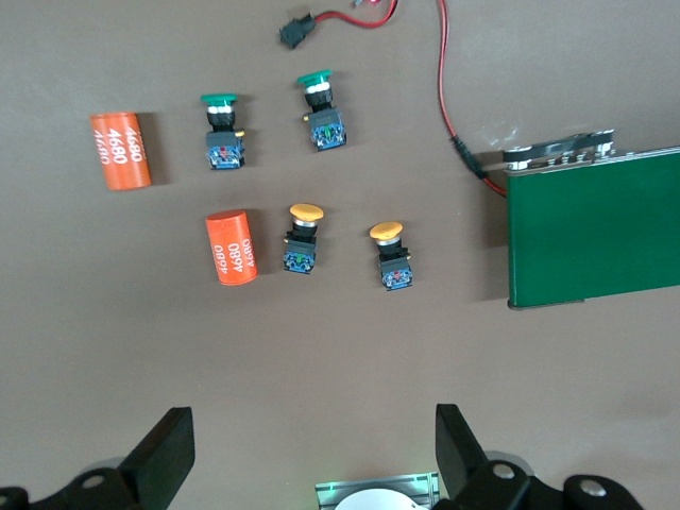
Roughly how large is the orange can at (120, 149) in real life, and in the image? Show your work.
Actual size ~ 7.8 cm
Endpoints: (112, 113), (130, 188)
Apparent size = sqrt((130 - 112)**2 + (188 - 113)**2) = 77 px
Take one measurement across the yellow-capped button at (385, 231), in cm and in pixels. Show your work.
Actual size ~ 3.5 cm
Endpoints: (370, 231), (400, 231)
Apparent size = 400 - 370 = 30 px
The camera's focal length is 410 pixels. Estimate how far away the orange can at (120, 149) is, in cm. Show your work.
Distance from the camera = focal length * actual size / apparent size = 410 * 7.8 / 77 = 41.5 cm
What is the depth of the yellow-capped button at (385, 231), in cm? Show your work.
Distance from the camera = focal length * actual size / apparent size = 410 * 3.5 / 30 = 47.8 cm
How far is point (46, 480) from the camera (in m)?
0.65
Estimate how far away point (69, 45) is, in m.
0.43
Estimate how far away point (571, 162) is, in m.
0.42
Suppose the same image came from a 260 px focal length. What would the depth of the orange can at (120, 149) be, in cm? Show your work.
Distance from the camera = focal length * actual size / apparent size = 260 * 7.8 / 77 = 26.3 cm
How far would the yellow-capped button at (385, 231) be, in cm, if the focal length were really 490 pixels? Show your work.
Distance from the camera = focal length * actual size / apparent size = 490 * 3.5 / 30 = 57.2 cm
